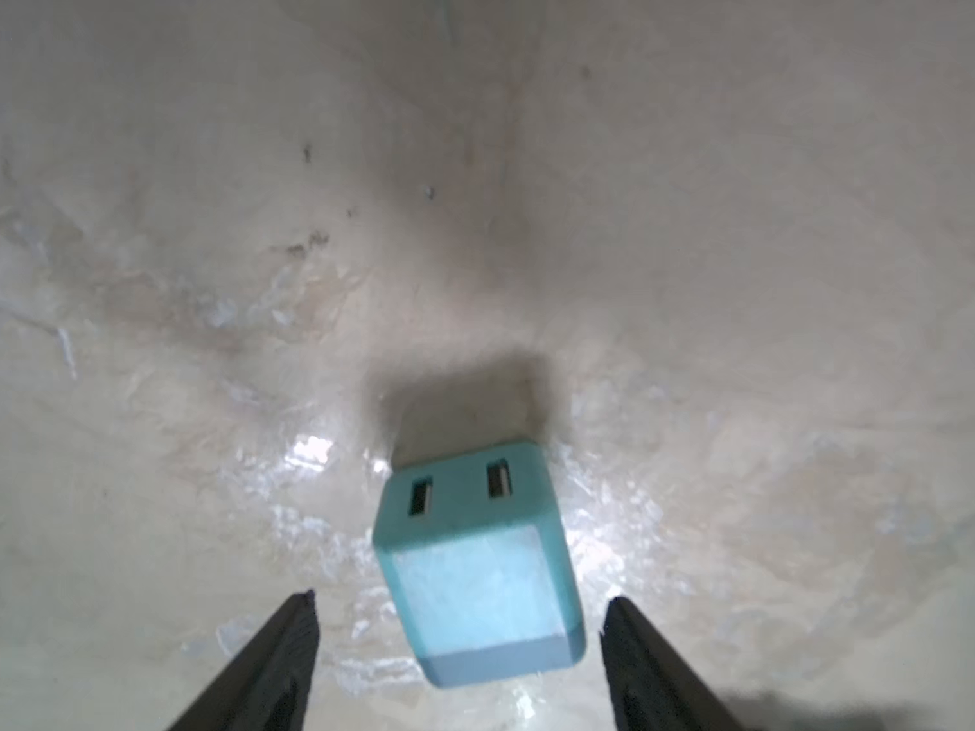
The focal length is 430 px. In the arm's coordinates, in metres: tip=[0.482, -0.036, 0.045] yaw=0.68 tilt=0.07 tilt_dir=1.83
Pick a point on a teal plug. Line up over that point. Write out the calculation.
Teal plug: at (469, 536)
Spot straight below the gripper: (470, 620)
Error right in the picture ~ 0.000 m
Error up in the picture ~ 0.022 m
Picture right, in the arm's axes = (cos(yaw), sin(yaw)) = (cos(0.68), sin(0.68)) = (0.778, 0.629)
Picture up, in the arm's axes = (-sin(yaw), cos(yaw)) = (-0.629, 0.778)
Move = error right * picture right + error up * picture up = 0.000 * (0.778, 0.629) + 0.022 * (-0.629, 0.778) = (-0.014, 0.017) m
Target = tip + move = (0.482, -0.036) + (-0.014, 0.017) = (0.468, -0.019) m
Distance to move = sqrt((-0.014)**2 + 0.017**2) = 0.022 m
Already lined up (within 0.02 m)? 0.022 >= 0.02, so no
